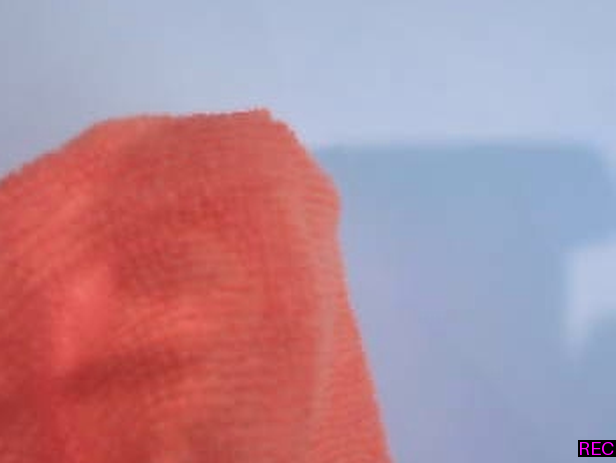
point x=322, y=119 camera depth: 221 millimeters.
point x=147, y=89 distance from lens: 228 millimeters.
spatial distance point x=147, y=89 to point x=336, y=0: 58 millimeters.
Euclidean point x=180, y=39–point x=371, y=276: 87 millimeters.
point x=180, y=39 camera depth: 230 millimeters.
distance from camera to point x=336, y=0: 228 millimeters.
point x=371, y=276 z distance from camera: 211 millimeters.
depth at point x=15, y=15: 237 millimeters.
